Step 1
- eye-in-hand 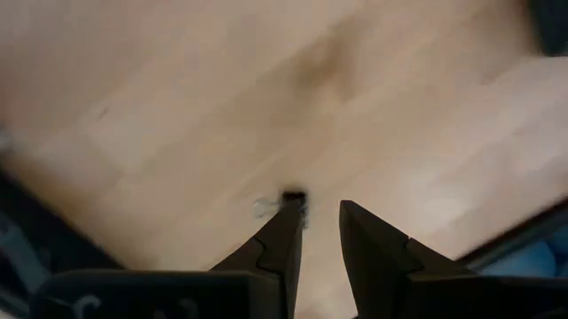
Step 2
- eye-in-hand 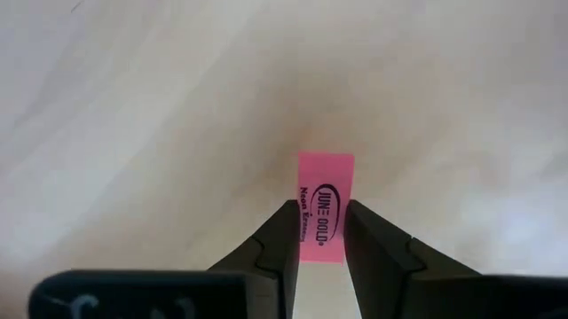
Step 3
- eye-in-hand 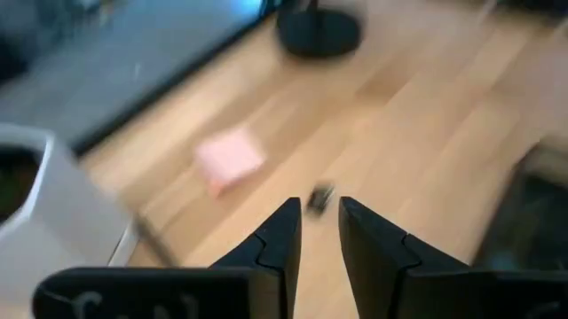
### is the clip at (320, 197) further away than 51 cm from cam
Nope.

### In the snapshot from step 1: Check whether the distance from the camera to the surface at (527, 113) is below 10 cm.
Nope.

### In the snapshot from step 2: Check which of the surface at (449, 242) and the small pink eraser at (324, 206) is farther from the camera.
The surface at (449, 242).

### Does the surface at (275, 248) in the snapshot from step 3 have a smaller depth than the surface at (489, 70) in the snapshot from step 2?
Yep.

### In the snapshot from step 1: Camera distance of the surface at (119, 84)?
18.3 cm.

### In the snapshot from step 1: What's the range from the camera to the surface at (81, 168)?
20.2 cm.

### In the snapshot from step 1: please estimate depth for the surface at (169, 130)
19.7 cm.

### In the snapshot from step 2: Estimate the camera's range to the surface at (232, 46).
12.9 cm.

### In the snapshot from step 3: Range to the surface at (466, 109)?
38.5 cm.

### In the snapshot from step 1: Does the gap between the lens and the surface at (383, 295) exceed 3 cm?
Yep.

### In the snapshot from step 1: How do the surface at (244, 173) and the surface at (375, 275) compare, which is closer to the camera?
The surface at (375, 275).

